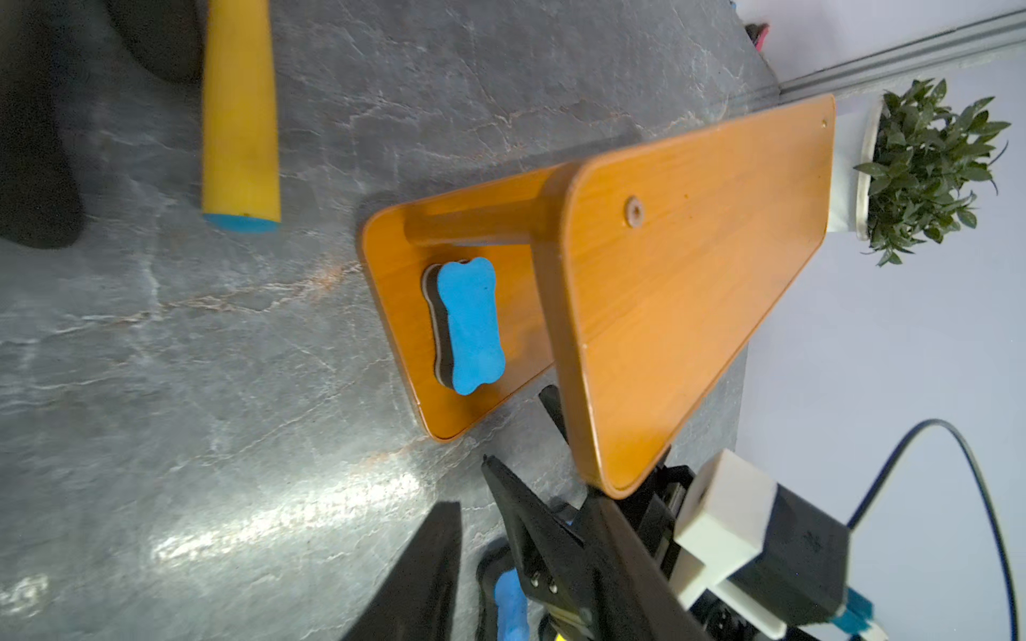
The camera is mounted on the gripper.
[request] I need the width of the blue eraser at (457, 286).
[reply] 3.6 centimetres
[request] Give the true size of the blue eraser at (457, 286) along its longest axis.
[reply] 6.9 centimetres
[request] Tell me the distance from the camera to the yellow handle.
[reply] 13.5 centimetres
[request] From the yellow handle at (240, 110), how far is the blue eraser at (457, 286)?
[reply] 10.9 centimetres
